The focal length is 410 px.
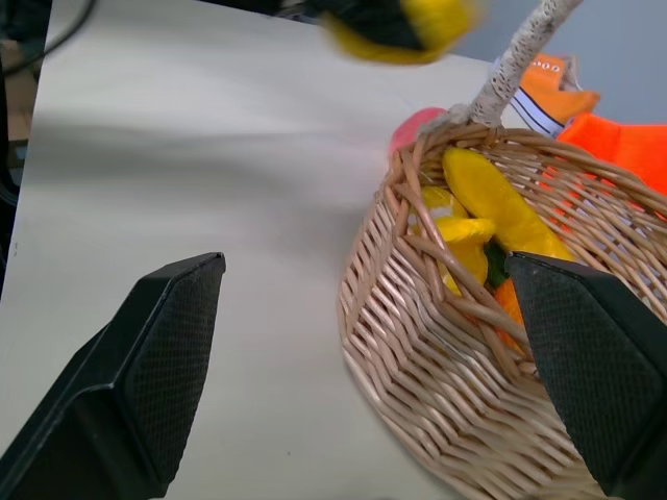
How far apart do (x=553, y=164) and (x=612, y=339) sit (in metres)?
0.236

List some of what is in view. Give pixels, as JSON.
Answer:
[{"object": "pink-red peach", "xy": [408, 129]}]

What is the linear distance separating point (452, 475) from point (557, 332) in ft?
0.460

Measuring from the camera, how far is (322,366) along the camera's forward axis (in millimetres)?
218

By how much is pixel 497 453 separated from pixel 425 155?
159 millimetres

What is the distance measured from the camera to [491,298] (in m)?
0.141

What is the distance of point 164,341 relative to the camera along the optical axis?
2.62 inches

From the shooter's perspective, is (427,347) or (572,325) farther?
(427,347)

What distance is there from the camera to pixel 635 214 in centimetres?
24.5

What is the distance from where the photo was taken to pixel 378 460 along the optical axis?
189 mm

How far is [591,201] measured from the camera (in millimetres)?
264

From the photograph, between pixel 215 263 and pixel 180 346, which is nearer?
pixel 180 346

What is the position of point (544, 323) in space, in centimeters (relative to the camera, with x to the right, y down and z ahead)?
(4.6, 1.6, 8.6)

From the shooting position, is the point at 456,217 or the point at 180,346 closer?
the point at 180,346

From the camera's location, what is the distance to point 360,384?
211 millimetres

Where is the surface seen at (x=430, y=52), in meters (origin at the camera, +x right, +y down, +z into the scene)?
(0.044, -0.084, 0.173)

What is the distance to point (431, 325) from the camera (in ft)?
0.516

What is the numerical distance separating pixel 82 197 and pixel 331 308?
176 mm
